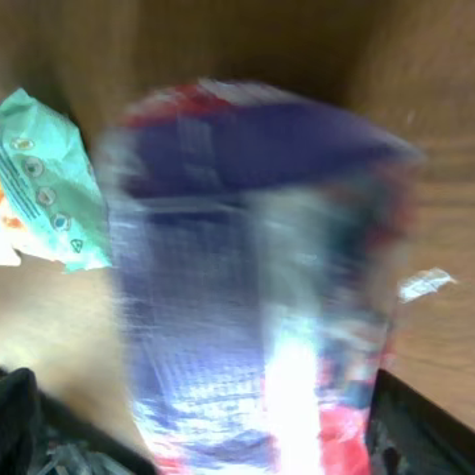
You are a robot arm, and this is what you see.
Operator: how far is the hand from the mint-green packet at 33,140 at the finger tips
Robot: It's 19.0 centimetres.
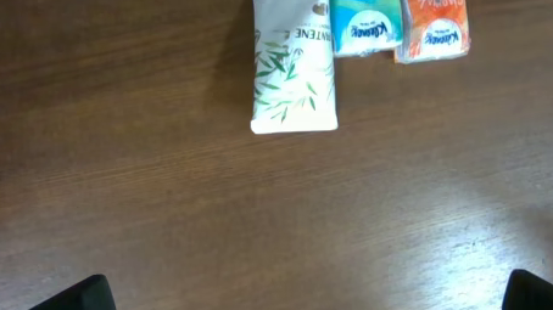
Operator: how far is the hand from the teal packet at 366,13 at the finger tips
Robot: It's 23.2 centimetres.
